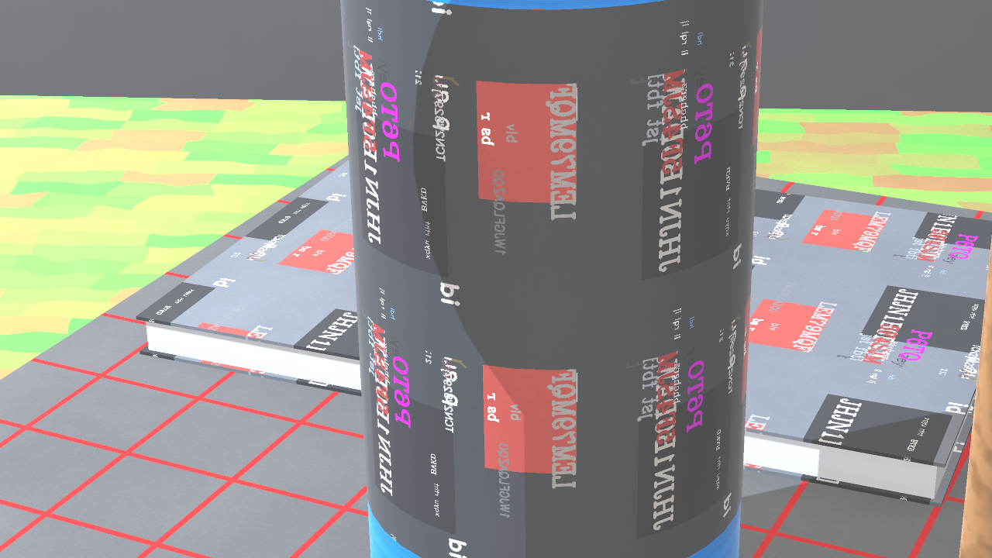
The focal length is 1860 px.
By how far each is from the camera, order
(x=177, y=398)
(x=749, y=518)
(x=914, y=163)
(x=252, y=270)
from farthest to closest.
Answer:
(x=914, y=163) > (x=252, y=270) > (x=177, y=398) > (x=749, y=518)

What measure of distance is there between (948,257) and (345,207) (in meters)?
0.186

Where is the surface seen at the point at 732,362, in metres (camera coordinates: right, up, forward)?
(0.044, -0.015, 0.346)

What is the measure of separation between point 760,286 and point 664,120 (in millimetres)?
225

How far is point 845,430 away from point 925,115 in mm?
270

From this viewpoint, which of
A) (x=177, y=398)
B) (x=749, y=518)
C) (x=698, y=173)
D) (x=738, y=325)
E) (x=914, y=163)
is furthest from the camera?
(x=914, y=163)

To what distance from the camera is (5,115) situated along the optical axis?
71.2 cm

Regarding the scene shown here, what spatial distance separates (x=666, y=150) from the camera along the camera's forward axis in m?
0.313

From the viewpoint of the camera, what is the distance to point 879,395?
0.469m

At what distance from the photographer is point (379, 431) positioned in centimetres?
35.3

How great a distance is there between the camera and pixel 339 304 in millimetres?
523

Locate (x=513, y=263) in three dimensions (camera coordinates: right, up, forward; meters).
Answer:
(0.003, 0.003, 0.318)

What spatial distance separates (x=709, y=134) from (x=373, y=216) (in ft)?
0.203

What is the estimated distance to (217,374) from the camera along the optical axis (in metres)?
0.511

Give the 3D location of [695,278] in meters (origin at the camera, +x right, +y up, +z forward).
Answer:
(0.035, 0.000, 0.328)

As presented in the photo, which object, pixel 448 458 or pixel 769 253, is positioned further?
pixel 769 253

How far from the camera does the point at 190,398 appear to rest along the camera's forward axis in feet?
1.635

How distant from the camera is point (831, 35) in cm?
88.9

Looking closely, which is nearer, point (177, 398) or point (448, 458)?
point (448, 458)

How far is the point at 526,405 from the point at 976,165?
1.186 ft

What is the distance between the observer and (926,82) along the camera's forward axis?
894mm

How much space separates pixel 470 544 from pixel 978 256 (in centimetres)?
25.4
